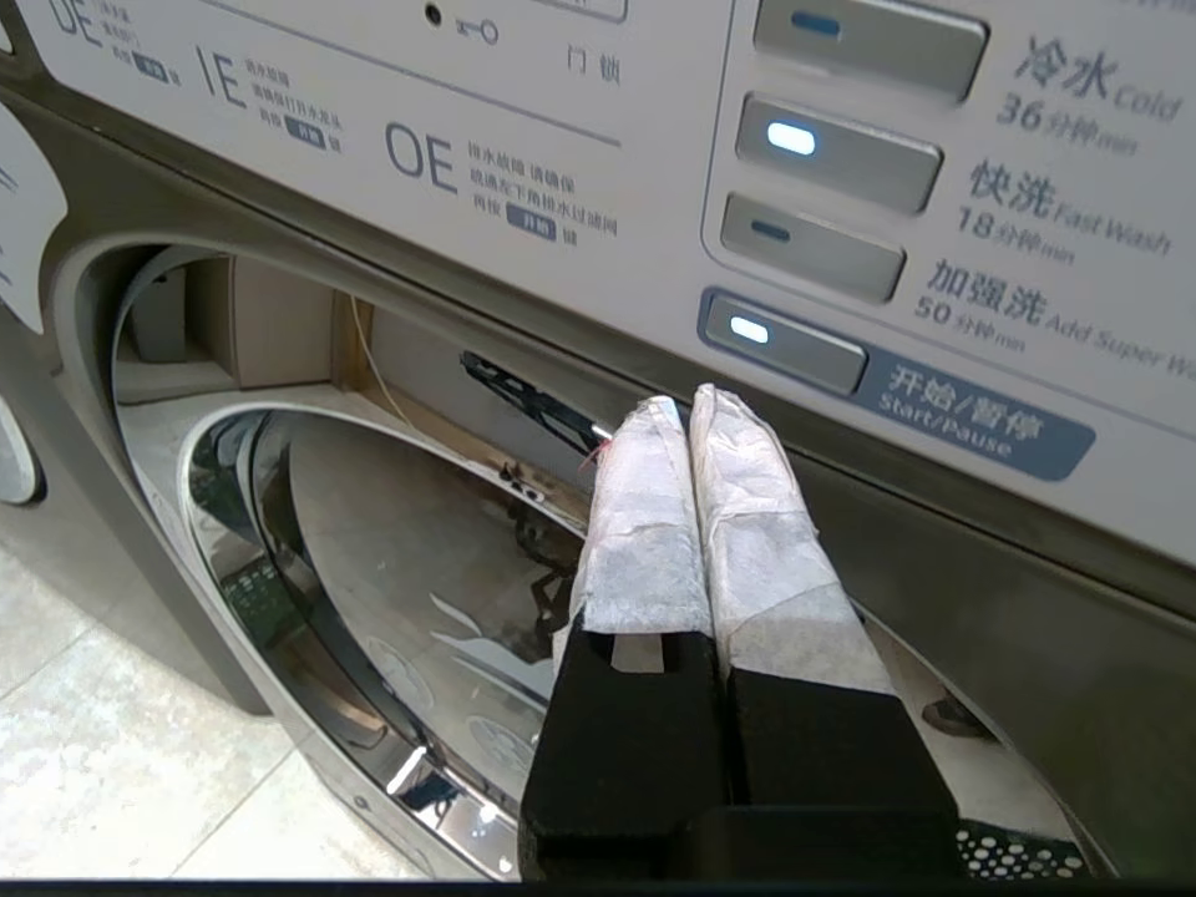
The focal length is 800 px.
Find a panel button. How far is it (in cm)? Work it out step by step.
Position in the image: (862, 160)
Edges: (741, 122), (932, 183)
Span in the image = √((932 − 741)² + (183 − 122)²) = 201 px
Actual span ≈ 2.8 cm
Distance = focal length × actual span ÷ span in the image = 800 × 2.8 ÷ 201 = 11.1 cm
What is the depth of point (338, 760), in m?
0.650
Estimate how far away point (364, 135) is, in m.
0.157
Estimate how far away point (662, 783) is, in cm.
7.0
